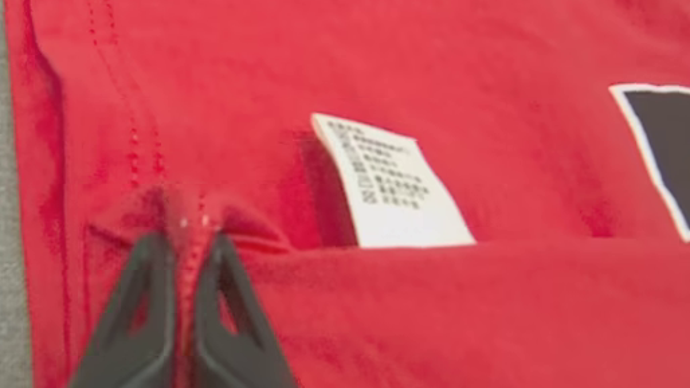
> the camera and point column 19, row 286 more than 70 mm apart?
yes
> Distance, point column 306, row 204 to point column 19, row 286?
57 mm
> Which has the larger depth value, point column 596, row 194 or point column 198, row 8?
point column 596, row 194
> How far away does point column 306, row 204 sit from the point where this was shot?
129 mm
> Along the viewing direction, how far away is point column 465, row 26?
177 mm
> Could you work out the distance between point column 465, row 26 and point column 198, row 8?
70 mm
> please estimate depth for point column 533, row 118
170 mm
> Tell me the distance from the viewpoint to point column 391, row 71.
159 mm
